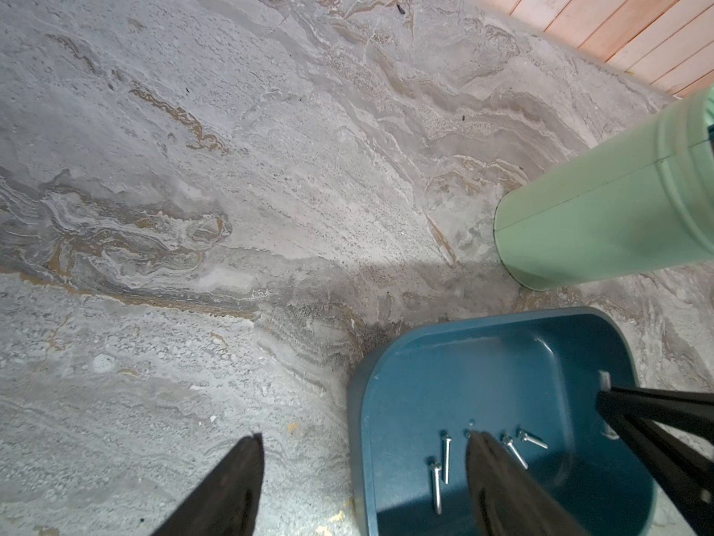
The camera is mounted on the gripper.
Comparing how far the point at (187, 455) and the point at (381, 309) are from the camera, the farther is the point at (381, 309).
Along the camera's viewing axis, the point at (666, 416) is 16.3 centimetres out.
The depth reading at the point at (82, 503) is 16.5 centimetres.
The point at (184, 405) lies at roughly 18.9 centimetres from the camera.
